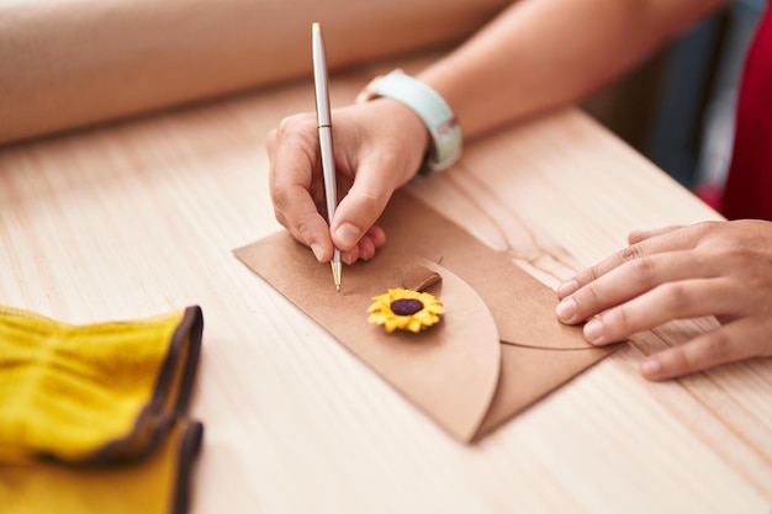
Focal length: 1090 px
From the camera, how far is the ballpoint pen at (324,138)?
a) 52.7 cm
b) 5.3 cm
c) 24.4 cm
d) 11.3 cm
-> a) 52.7 cm
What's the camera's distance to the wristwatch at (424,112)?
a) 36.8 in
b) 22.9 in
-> b) 22.9 in
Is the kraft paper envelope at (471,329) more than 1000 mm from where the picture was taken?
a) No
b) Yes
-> a) No
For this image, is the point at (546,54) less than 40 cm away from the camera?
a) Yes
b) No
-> b) No
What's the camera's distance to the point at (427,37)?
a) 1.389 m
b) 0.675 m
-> b) 0.675 m
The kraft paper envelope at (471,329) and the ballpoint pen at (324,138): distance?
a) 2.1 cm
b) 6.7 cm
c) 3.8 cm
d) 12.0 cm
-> d) 12.0 cm
